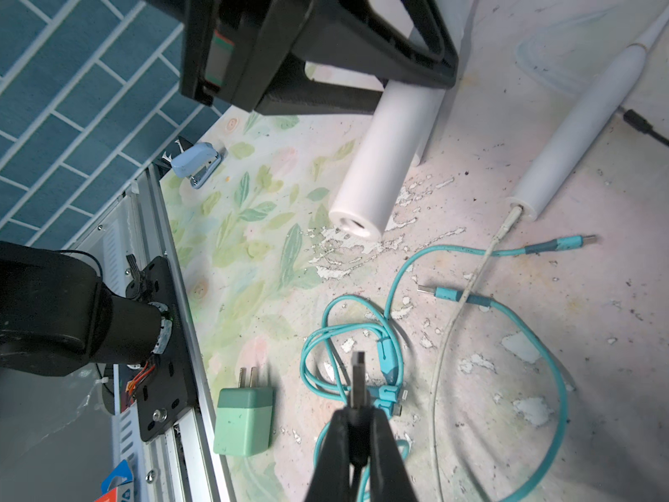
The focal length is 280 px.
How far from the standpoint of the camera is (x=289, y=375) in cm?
24.9

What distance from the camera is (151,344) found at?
0.310m

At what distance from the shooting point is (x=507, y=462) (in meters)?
0.157

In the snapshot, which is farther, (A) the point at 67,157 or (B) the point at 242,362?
(A) the point at 67,157

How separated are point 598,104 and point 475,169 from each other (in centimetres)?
8.6

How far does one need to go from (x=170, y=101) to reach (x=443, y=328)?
1.674 ft

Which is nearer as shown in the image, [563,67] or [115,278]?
[563,67]

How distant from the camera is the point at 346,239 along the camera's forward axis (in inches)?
10.68

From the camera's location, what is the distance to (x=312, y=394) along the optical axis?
232mm

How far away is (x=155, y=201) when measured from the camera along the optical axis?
46.9 centimetres

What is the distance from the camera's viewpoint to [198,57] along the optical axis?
4.41 inches

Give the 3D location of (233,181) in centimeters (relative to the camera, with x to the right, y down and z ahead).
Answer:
(-13.3, -8.6, 39.2)

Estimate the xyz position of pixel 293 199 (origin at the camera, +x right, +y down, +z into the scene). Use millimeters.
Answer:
(-45, -54, 326)

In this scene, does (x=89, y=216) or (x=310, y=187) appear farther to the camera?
(x=89, y=216)

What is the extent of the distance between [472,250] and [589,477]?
13.8 cm

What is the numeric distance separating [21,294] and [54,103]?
327 mm

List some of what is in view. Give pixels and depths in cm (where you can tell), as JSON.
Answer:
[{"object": "teal cable coil", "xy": [355, 349]}, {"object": "small black plug", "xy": [358, 379], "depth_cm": 9.3}, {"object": "blue stapler", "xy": [197, 164], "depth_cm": 40.4}]

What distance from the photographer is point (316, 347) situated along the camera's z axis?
0.806 feet
